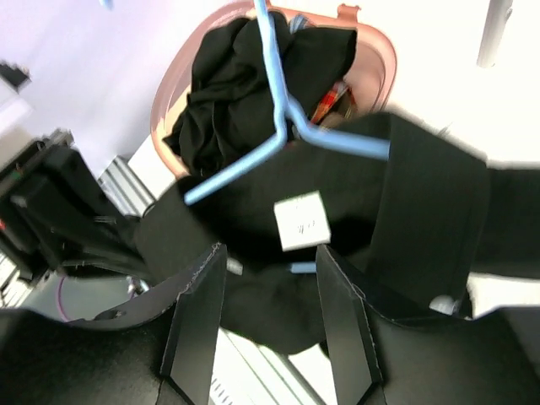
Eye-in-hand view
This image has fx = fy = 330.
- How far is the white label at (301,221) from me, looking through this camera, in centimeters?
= 20.0
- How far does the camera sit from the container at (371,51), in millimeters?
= 488
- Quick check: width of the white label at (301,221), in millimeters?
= 32
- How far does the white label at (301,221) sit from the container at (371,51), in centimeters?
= 39.7
